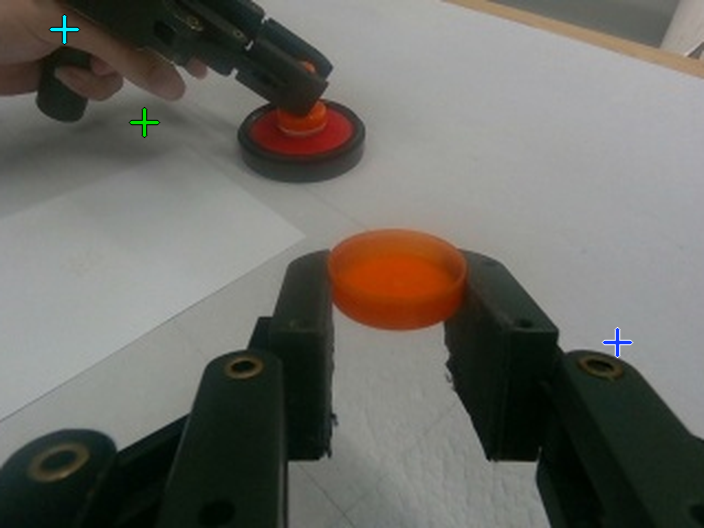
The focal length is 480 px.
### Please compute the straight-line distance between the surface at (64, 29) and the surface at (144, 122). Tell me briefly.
8.0 centimeters or so.

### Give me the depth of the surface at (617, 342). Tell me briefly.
Somewhere near 17.7 centimeters.

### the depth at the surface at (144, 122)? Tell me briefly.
It's about 28.4 centimeters away.

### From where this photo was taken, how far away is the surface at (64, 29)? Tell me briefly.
Estimated at 20.7 centimeters.

